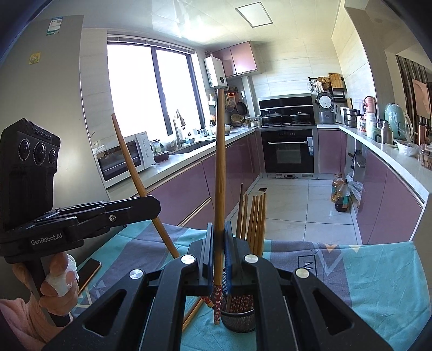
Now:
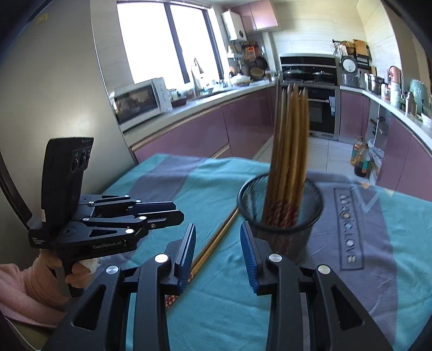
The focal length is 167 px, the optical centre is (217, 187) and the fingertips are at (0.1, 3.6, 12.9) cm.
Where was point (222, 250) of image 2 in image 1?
[200, 316]
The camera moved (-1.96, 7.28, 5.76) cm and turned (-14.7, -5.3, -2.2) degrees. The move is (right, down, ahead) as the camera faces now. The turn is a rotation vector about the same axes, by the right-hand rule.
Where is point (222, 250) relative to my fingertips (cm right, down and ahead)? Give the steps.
In image 1: (200, 316)
Lens distortion: too large to triangulate
Depth ~ 22.4 cm
Right of the camera ~ 0.7 cm
Down from the camera ~ 9.0 cm
From the fingertips = (right, down, depth) - fingertips = (0.7, 9.0, 22.4) - (0.1, 3.6, 12.9) = (0.6, 5.4, 9.5) cm
Would closing now pinch that exact spot? no
